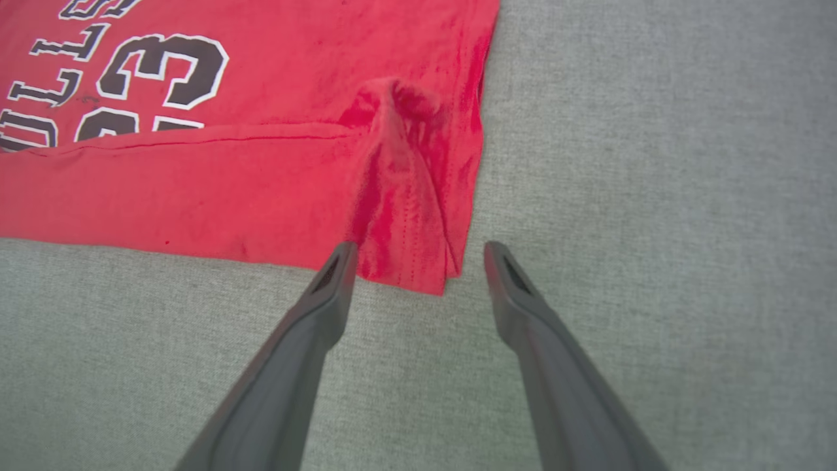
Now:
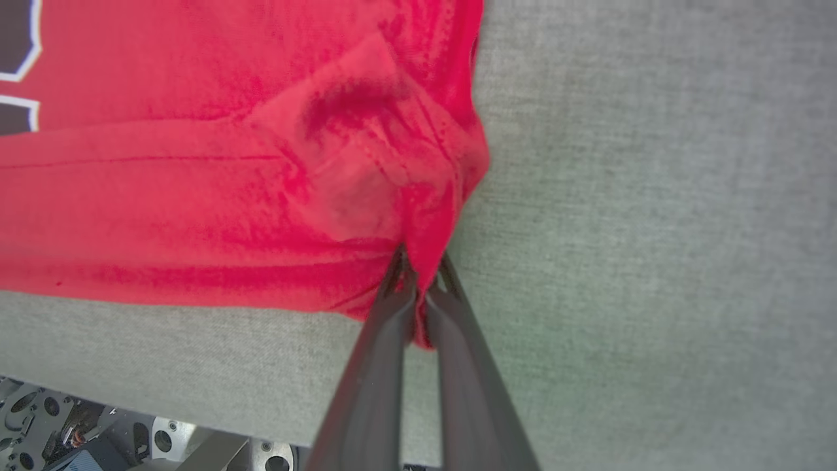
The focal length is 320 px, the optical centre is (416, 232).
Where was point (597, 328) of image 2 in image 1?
out of view
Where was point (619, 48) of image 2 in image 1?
[590, 337]
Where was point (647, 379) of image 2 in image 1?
out of view
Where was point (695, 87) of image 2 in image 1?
[642, 364]
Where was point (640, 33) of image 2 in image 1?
[602, 329]
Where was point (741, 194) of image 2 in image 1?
[682, 437]
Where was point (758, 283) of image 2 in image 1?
out of view
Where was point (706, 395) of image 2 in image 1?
out of view
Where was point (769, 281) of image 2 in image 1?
out of view
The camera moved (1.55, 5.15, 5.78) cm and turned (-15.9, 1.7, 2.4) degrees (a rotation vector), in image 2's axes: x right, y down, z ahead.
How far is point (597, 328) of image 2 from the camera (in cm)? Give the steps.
In image 1: out of view, so can't triangulate
Depth by eye ≈ 9.4 cm
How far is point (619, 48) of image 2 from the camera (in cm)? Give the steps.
In image 1: (590, 337)
Lens distortion: small
With the camera's turn undone = (590, 337) rotated by (15.9, -1.7, -2.4) degrees = (572, 237)
Parallax in y = 237 - 48 = 189 px
Pixels from centre = 237 - 232 = 5 px
Depth = (focal length * move down - pixels from centre * move ahead) / parallax = (320 * 5.15 - 5 * 5.78) / 189 = (1648 - 28.9) / 189 = 1619.1 / 189 = 8.6 cm
